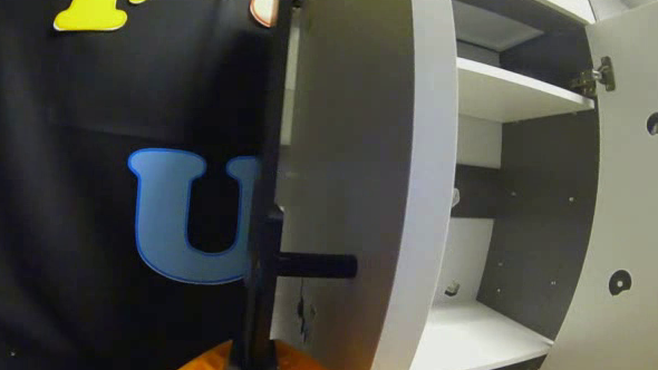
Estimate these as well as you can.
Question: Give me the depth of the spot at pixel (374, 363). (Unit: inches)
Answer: 3.8 inches.

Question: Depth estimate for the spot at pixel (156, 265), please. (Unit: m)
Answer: 0.252 metres.

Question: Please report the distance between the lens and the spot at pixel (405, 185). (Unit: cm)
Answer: 9.4 centimetres.

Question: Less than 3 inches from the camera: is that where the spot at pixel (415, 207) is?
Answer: No.

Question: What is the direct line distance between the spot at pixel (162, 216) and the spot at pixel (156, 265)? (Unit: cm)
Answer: 4.6 centimetres.

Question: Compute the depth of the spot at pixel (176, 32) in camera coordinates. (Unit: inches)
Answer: 9.8 inches.

